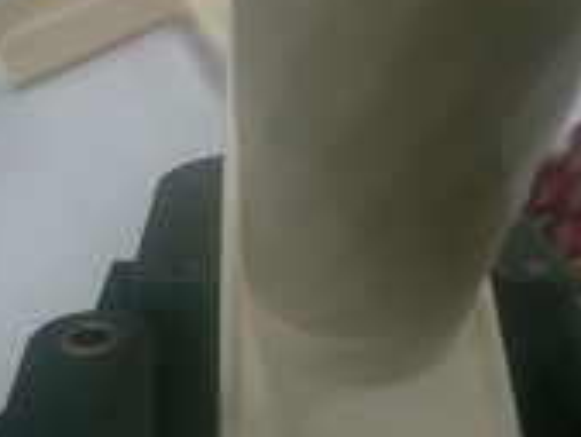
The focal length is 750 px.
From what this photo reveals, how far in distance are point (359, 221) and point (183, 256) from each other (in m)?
0.029

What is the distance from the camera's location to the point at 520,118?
55 mm

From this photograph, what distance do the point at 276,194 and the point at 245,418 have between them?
0.077 feet

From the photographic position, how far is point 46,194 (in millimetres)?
234

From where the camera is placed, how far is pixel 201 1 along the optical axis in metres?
0.271

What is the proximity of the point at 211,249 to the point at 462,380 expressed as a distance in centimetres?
3.2

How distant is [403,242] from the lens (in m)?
0.065

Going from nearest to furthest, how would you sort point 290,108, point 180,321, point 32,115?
point 290,108
point 180,321
point 32,115

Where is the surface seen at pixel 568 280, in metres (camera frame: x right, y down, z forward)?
(0.031, 0.007, 0.085)

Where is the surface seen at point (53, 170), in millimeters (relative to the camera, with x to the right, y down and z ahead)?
(-77, -16, 240)

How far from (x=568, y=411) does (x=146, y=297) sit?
45mm

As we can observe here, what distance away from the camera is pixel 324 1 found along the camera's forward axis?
0.050 m

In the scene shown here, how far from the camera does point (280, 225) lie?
6.8cm

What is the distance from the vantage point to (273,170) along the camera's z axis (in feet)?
0.211

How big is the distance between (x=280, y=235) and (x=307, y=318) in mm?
11

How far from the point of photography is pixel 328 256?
0.068m

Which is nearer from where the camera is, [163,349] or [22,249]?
[163,349]

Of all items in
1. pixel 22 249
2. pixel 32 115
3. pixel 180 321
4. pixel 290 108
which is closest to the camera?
pixel 290 108

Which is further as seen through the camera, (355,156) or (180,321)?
(180,321)

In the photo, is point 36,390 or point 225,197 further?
point 225,197

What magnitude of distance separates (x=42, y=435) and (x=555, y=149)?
0.565ft

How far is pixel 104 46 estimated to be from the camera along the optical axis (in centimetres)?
27.3

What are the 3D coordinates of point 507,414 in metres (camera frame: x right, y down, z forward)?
(0.022, 0.020, 0.075)
